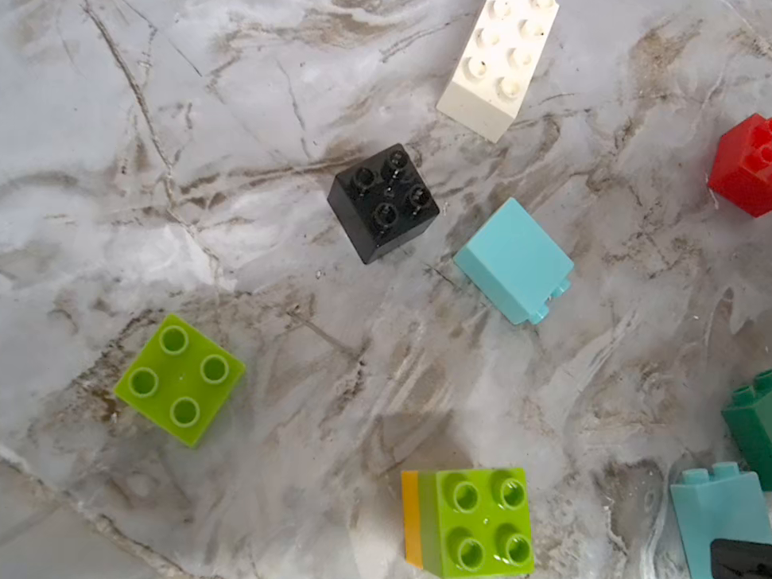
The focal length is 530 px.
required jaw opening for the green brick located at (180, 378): 3.1 cm
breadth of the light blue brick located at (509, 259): 3.9 cm
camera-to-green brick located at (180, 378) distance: 17.8 cm
